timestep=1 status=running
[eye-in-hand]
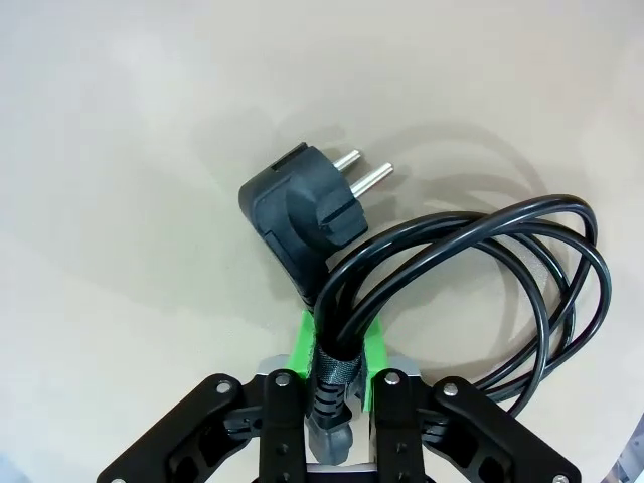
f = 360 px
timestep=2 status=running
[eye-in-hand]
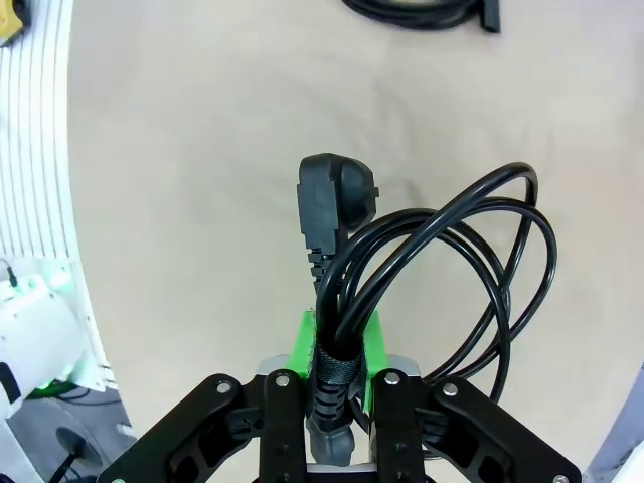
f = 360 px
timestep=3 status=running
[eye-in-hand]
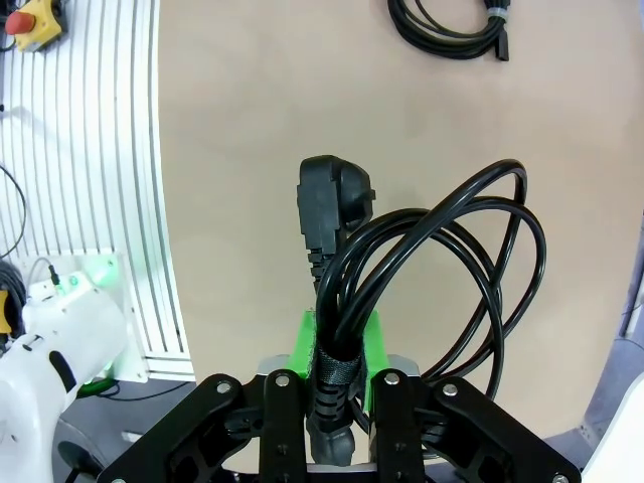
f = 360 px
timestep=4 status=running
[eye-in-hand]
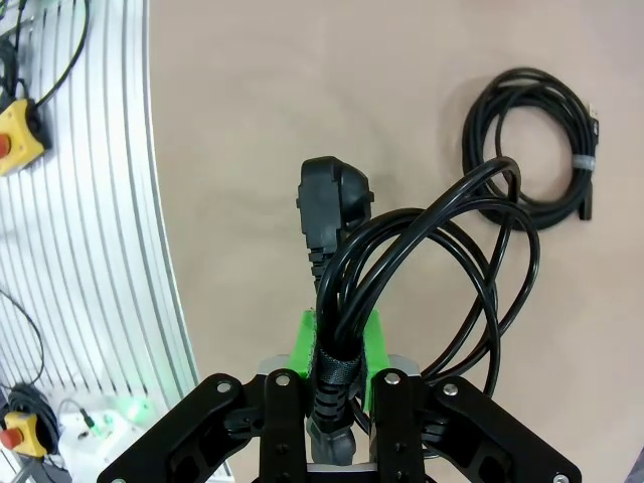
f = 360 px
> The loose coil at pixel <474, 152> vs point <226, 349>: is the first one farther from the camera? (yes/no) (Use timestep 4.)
No
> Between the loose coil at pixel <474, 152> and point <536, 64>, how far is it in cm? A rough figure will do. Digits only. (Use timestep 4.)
10
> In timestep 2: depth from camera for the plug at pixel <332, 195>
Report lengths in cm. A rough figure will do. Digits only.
14
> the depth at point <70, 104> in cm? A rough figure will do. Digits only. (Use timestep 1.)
12
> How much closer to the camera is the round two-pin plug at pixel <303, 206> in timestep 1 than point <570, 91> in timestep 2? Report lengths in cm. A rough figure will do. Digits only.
11
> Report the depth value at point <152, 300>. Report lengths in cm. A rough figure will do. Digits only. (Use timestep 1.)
15
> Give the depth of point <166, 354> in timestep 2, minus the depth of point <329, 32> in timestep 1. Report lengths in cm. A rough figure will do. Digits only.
20
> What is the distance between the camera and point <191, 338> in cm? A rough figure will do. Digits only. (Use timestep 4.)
29
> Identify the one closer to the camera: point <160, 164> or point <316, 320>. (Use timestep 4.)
point <316, 320>
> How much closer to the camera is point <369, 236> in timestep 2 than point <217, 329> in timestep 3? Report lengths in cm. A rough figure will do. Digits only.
26
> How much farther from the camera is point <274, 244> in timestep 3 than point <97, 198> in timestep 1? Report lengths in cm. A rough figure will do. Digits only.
23
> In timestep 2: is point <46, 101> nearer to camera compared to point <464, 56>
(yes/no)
No
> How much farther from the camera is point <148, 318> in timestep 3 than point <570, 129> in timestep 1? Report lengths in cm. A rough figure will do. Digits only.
42
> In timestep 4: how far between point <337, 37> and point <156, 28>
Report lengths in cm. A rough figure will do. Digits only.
14
